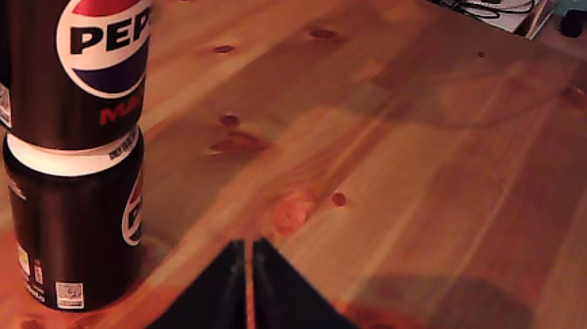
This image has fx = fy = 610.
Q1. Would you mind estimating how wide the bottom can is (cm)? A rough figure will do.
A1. 6

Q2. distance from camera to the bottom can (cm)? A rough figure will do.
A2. 28

